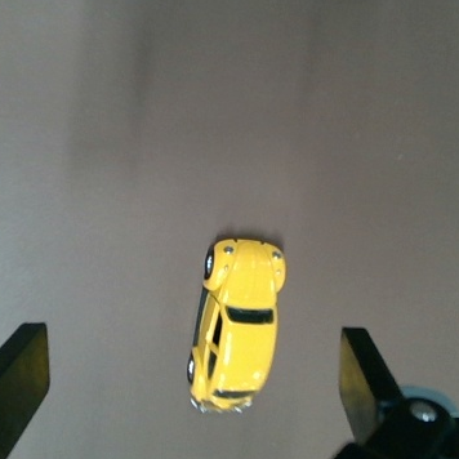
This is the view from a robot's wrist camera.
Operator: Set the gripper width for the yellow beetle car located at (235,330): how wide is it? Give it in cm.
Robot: roughly 5.0cm
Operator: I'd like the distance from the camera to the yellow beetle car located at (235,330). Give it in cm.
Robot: roughly 28.7cm
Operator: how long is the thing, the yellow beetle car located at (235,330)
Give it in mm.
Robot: roughly 109mm
